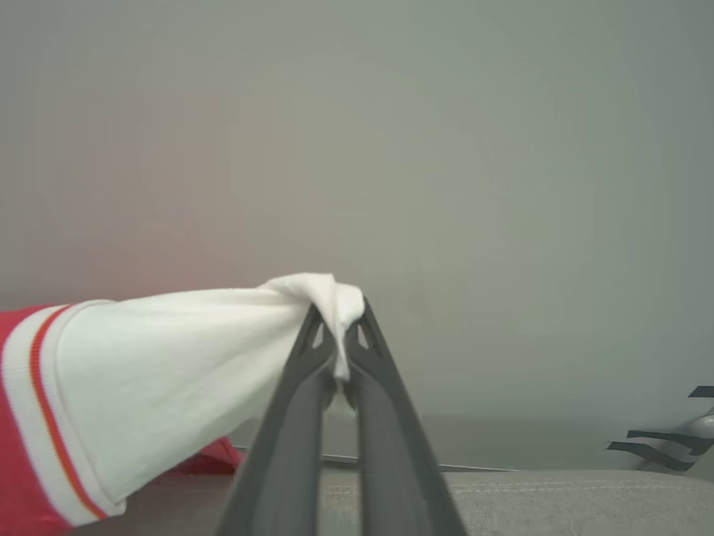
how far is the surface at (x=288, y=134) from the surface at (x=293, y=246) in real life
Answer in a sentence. The actual distance between the surface at (x=293, y=246) and the surface at (x=288, y=134) is close to 9.0 cm.
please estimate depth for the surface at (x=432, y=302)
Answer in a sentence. Measured from the camera, the surface at (x=432, y=302) is 32.3 cm away.
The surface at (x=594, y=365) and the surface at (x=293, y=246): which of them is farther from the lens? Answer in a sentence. Of the surface at (x=594, y=365) and the surface at (x=293, y=246), the one with the larger depth is the surface at (x=594, y=365).
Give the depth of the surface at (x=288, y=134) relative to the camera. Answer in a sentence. Relative to the camera, the surface at (x=288, y=134) sits at a depth of 23.7 cm.
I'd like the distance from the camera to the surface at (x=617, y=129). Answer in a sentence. The camera sees the surface at (x=617, y=129) at a depth of 23.4 cm.
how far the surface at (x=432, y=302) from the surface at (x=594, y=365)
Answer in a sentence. The actual distance between the surface at (x=432, y=302) and the surface at (x=594, y=365) is close to 18.2 cm.
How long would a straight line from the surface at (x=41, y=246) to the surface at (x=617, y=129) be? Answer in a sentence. The distance separating the surface at (x=41, y=246) and the surface at (x=617, y=129) is roughly 45.5 cm.
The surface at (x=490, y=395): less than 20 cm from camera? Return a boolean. false
